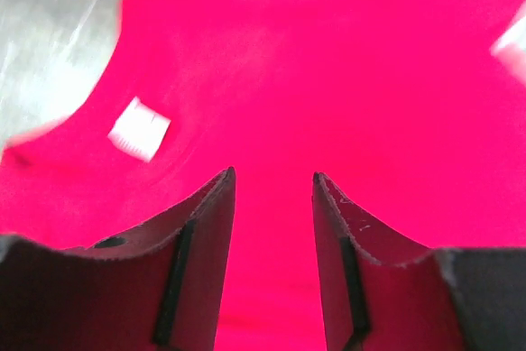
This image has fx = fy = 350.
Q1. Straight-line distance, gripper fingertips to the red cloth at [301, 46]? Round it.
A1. 15cm away.

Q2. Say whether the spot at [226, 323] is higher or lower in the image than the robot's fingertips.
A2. In the image, the spot at [226, 323] appears lower than the robot's fingertips.

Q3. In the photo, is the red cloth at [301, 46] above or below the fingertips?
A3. The red cloth at [301, 46] appears above the fingertips in the photo.

